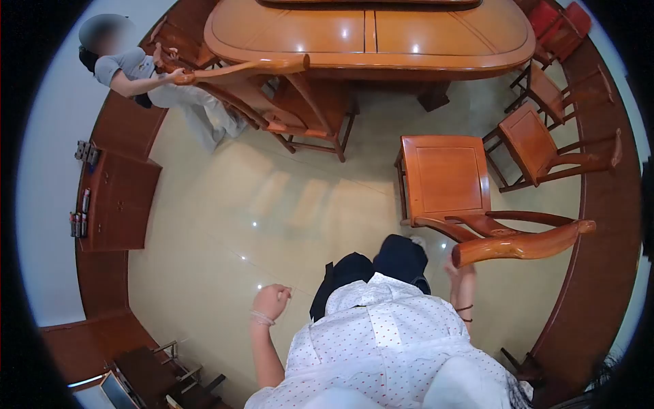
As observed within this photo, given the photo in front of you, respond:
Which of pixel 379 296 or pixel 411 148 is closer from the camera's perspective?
pixel 379 296

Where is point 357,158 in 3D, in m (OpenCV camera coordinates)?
(0.129, -0.348, 1.396)

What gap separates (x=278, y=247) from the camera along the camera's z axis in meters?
1.322

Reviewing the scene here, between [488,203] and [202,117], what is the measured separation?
189.8 cm

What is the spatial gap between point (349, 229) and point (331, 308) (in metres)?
0.862

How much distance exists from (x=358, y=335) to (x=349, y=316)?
0.039m

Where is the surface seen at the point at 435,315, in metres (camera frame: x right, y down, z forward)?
(0.124, 0.135, 0.220)

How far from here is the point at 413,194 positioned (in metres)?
0.854

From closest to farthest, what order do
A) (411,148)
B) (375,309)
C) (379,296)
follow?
(375,309), (379,296), (411,148)

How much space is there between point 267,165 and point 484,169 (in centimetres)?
136.8

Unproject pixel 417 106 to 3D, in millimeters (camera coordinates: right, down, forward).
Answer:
(560, -730, 1282)

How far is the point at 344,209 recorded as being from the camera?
1308mm

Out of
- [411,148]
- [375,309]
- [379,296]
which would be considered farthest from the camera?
[411,148]

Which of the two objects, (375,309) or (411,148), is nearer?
(375,309)

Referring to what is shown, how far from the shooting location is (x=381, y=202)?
129.8 centimetres

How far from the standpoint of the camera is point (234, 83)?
495 mm

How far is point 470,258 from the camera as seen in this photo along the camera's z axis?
0.275 metres

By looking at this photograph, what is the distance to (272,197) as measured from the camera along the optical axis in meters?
1.381

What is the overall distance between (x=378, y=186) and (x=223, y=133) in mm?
1327

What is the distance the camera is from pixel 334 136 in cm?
93.8

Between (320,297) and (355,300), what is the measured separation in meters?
0.190

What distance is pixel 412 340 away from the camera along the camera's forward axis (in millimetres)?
194
